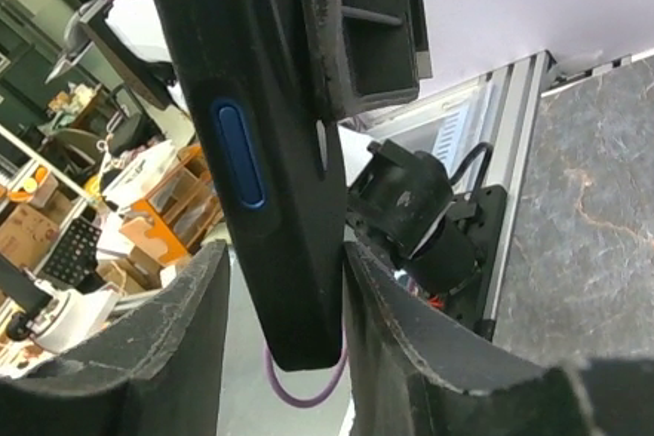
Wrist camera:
lateral move to align with the phone at (254, 82) - 0.4 cm to the left
